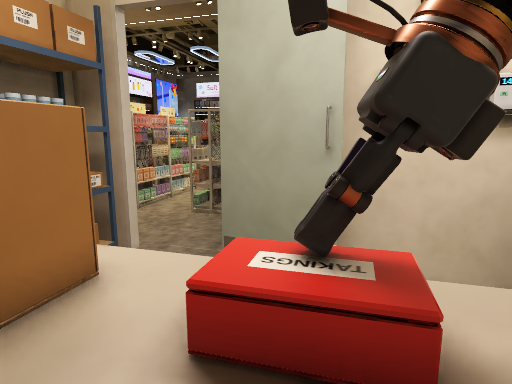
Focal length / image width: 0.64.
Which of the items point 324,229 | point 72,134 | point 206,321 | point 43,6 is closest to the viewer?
point 206,321

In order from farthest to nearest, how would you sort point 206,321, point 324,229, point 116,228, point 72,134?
1. point 116,228
2. point 72,134
3. point 324,229
4. point 206,321

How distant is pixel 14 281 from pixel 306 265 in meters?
0.21

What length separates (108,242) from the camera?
280.3 centimetres

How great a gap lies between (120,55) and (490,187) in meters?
2.91

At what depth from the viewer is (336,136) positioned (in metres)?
2.09

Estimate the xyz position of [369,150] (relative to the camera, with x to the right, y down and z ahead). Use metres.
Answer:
(0.070, -0.026, 0.206)

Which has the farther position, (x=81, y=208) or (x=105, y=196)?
(x=105, y=196)

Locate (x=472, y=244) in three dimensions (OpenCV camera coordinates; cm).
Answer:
(144.2, 35.0, 221.6)

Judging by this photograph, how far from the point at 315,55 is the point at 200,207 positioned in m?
2.83

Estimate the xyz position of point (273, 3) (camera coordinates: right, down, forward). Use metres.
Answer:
(0.113, -1.218, 2.149)

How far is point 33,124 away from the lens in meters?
0.25

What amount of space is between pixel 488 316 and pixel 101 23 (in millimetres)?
3214

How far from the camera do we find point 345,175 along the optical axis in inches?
8.49

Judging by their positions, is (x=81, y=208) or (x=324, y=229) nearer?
(x=324, y=229)

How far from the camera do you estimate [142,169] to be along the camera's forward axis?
4.78 meters

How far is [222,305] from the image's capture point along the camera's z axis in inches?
7.67

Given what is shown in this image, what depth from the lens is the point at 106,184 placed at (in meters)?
2.97

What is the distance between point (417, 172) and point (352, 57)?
34.96 inches

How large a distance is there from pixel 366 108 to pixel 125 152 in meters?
2.91

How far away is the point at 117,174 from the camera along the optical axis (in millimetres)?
2918

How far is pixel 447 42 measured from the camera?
17.9cm
